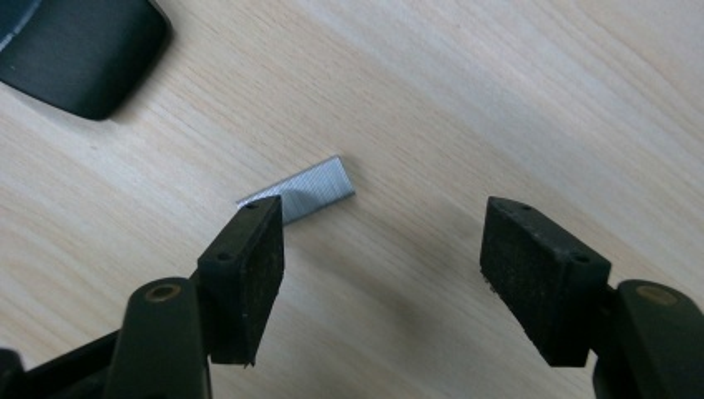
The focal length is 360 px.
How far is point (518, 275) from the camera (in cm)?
8.0
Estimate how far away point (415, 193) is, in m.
0.117
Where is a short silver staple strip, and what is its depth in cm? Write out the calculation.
Pixel: (311, 190)
Endpoints: (287, 177), (304, 215)
Size in the image = sqrt((304 - 287)^2 + (215 - 177)^2) = 42 px
Actual size ≈ 1.3 cm
Depth = focal length * actual size / size in the image = 360 * 1.3 / 42 = 11.1 cm
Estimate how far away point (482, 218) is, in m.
0.117
